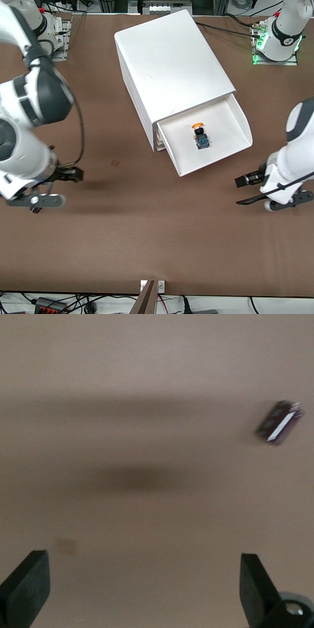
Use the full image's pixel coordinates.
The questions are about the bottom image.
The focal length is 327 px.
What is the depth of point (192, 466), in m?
0.420
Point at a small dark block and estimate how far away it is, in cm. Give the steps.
Position in the image: (278, 421)
Edges: (265, 441), (294, 402)
Size in pixels = sqrt((294 - 265)^2 + (441 - 402)^2) = 49 px
True size: about 5.8 cm
Depth = focal length * true size / size in pixels = 327 * 5.8 / 49 = 38.7 cm
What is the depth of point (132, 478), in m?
0.419
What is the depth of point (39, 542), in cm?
42.9
